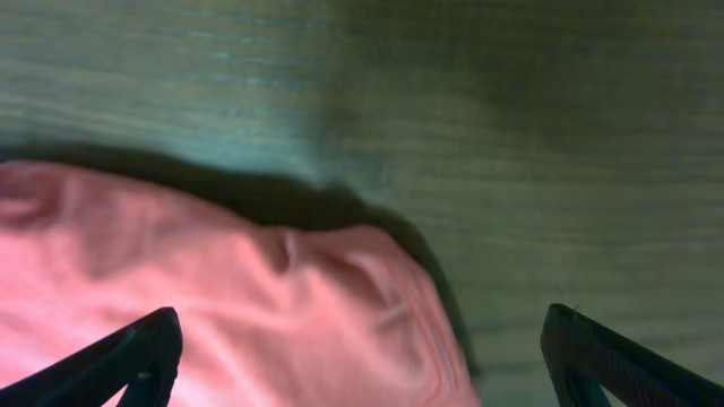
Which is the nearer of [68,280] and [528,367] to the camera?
[68,280]

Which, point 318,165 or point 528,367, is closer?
point 318,165

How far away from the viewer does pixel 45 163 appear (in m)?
0.153

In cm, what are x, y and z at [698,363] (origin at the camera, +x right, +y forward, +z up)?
(17.3, 18.6, -8.3)

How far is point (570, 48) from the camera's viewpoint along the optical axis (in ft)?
0.471

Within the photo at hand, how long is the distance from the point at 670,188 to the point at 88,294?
26.0cm

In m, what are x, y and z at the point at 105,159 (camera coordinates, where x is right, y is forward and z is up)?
(-0.106, 0.153, 0.018)

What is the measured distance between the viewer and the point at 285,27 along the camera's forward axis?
140mm

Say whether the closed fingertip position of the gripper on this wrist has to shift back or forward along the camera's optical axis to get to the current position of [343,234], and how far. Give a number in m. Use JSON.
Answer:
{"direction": "forward", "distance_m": 0.067}

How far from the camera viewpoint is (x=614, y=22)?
141 mm

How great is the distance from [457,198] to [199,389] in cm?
15.2

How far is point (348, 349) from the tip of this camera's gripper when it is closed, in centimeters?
8.2

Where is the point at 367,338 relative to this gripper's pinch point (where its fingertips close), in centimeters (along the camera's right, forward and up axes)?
(0.4, 7.1, -2.7)

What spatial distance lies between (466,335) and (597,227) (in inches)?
3.09

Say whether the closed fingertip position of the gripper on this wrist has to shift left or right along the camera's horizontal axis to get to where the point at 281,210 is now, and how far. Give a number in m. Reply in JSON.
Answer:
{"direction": "left", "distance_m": 0.034}

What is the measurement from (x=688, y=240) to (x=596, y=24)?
108mm

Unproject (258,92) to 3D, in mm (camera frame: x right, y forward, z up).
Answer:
(-40, 147, 44)

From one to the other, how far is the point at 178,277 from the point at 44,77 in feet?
0.312

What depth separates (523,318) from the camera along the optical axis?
17.7 cm

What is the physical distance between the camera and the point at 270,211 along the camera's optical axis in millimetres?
160

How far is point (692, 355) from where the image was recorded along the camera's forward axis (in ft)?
0.607

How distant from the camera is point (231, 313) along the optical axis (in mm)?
164

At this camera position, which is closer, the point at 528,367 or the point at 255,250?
the point at 255,250

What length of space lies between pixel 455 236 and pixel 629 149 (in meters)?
0.082

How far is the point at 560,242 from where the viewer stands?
0.547 feet
